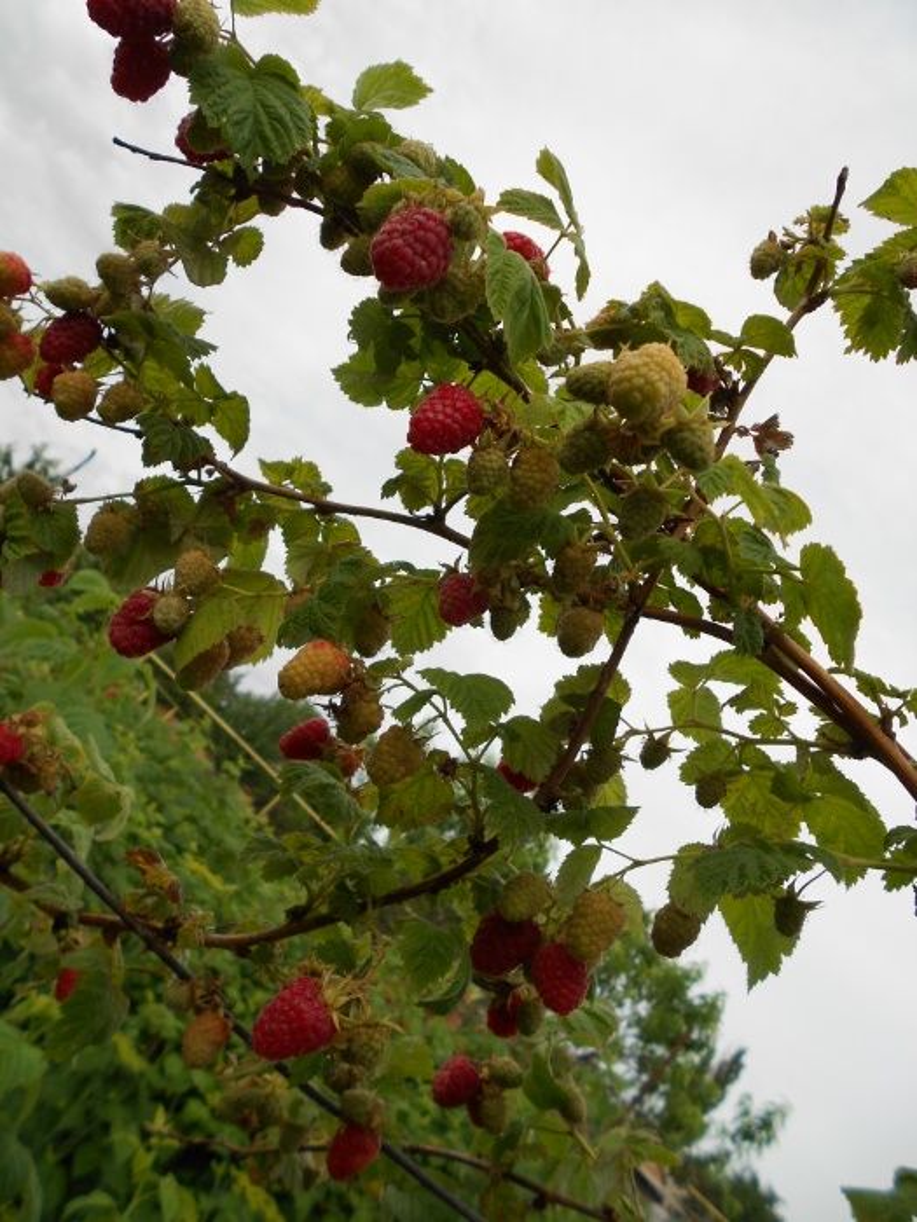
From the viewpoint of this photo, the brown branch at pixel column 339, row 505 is 45.6 centimeters away.
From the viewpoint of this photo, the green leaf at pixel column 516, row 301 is 36.6 centimeters away.
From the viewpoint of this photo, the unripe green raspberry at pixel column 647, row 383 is 34.5 centimeters away.
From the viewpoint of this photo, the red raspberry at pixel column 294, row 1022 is 43.6 centimeters away.
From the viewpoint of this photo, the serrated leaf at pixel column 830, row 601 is 39.2 centimeters away.
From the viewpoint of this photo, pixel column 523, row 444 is 39.4 centimeters away.
